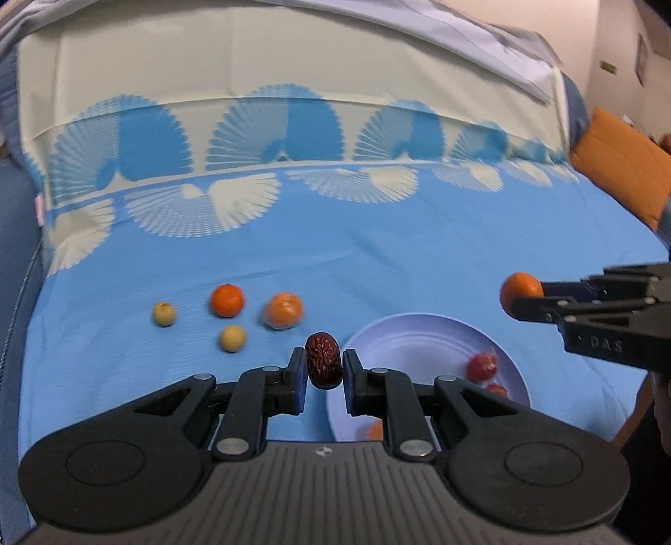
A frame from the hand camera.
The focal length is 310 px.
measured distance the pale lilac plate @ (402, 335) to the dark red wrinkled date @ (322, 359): 7.5 inches
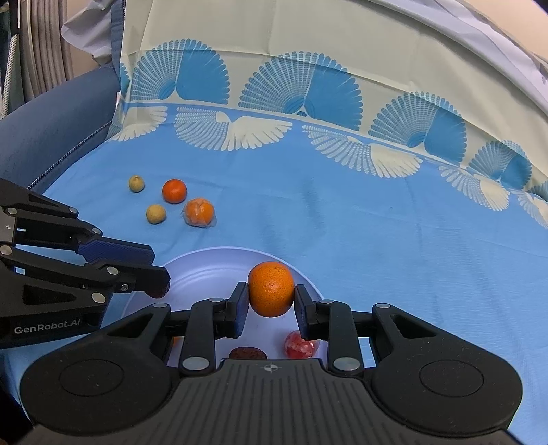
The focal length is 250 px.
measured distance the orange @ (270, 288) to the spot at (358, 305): 6.4 inches
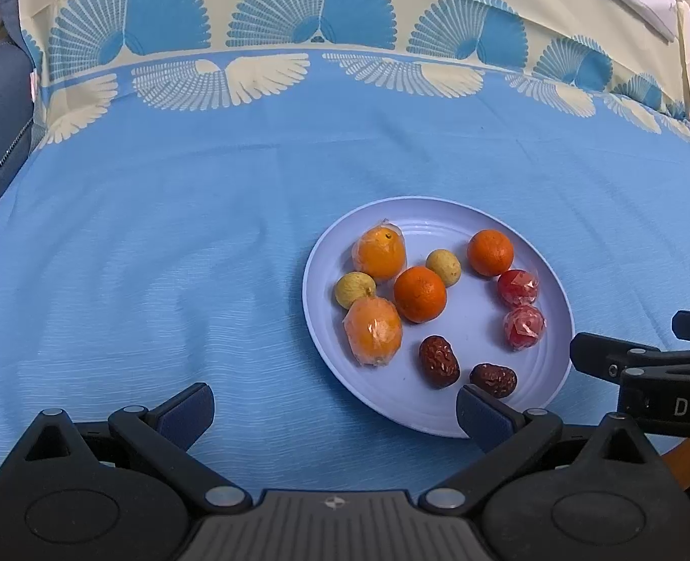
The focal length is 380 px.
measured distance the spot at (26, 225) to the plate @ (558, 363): 19.5 inches
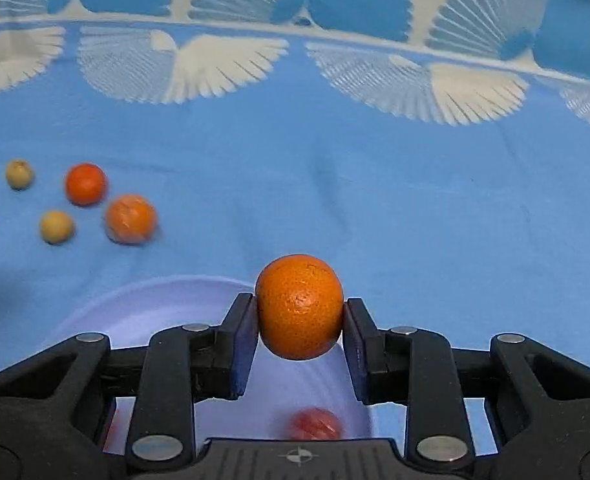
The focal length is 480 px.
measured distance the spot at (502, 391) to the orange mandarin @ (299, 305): 2.9 inches
